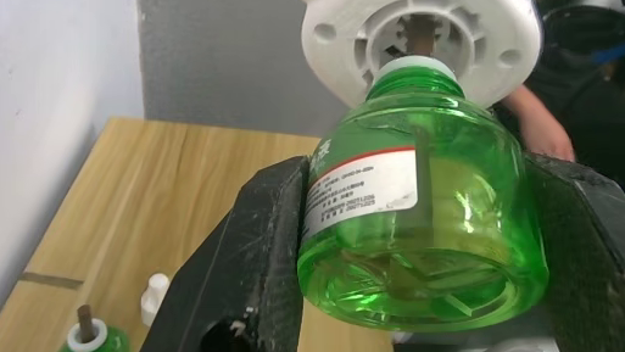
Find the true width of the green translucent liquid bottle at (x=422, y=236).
3.8cm
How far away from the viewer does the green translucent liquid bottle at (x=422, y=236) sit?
7.1cm
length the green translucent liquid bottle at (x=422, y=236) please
5.9cm
